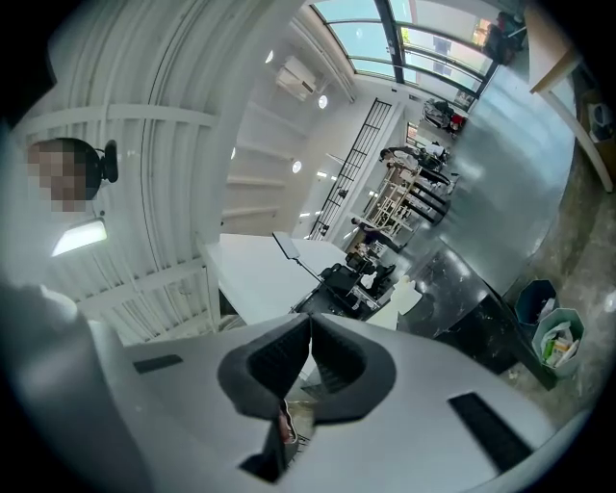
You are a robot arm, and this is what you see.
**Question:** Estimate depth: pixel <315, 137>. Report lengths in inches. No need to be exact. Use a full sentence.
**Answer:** In camera coordinates, pixel <315, 137> has a depth of 244 in.

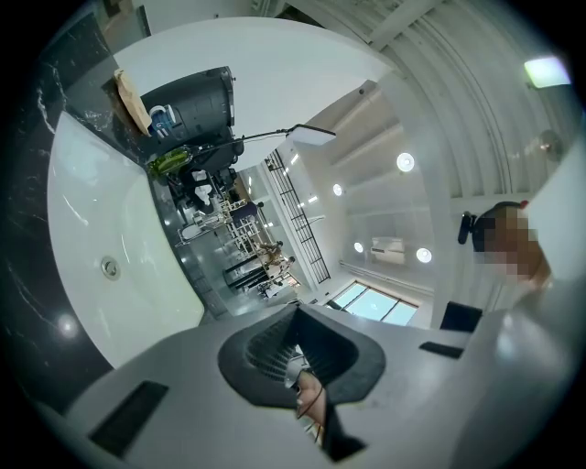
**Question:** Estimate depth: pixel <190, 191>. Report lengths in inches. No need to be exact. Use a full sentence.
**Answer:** In camera coordinates, pixel <190, 191> has a depth of 48 in.

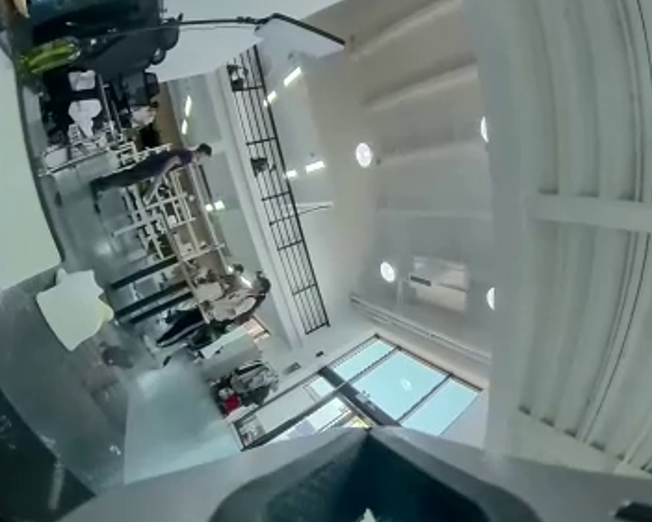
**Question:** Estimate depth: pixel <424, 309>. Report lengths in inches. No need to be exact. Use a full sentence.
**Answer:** In camera coordinates, pixel <424, 309> has a depth of 274 in.

